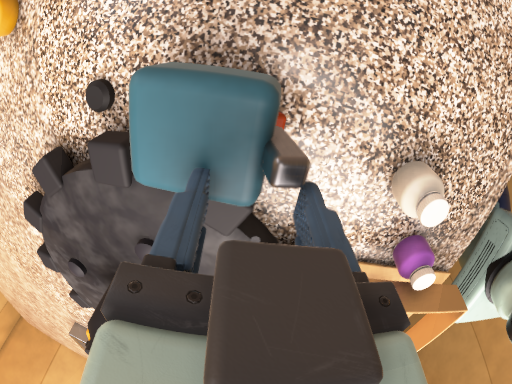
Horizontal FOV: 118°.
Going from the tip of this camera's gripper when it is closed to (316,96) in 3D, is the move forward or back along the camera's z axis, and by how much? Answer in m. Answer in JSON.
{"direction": "forward", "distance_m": 0.046}

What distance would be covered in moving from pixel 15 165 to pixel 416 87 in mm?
585

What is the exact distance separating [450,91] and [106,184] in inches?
14.08

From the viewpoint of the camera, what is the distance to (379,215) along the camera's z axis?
0.858 ft

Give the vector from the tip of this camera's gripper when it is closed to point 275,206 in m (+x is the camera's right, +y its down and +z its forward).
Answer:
(0.023, 0.015, 0.112)

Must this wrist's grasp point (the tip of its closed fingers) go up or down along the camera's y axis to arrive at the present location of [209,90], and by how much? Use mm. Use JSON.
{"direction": "up", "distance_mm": 55}

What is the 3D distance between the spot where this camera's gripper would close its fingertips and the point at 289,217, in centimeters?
12.7

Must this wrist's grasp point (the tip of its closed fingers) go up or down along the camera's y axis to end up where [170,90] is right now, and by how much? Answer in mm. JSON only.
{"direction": "up", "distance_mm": 57}

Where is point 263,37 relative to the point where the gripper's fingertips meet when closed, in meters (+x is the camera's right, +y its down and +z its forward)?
(0.008, -0.131, 0.023)

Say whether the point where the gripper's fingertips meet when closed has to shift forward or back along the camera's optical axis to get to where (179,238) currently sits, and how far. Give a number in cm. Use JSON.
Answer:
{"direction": "back", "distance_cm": 6.4}

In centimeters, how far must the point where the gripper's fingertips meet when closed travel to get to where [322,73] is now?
12.3

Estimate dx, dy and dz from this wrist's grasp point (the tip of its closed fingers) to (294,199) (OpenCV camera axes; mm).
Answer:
(43, 7, 105)

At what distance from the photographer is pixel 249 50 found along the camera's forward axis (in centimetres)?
18.9

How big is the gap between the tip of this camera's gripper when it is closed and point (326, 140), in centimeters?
10.7

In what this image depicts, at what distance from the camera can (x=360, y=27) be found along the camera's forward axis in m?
0.17

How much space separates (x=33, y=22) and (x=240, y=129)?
1.070 feet

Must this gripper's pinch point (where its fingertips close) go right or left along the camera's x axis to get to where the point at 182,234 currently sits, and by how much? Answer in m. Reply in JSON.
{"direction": "left", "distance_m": 0.028}

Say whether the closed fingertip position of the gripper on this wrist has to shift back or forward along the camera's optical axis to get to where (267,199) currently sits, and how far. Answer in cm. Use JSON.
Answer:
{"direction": "forward", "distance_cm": 10.8}

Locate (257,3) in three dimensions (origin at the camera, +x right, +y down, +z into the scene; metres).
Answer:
(0.001, -0.157, 0.165)

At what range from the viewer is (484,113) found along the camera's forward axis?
0.584 ft
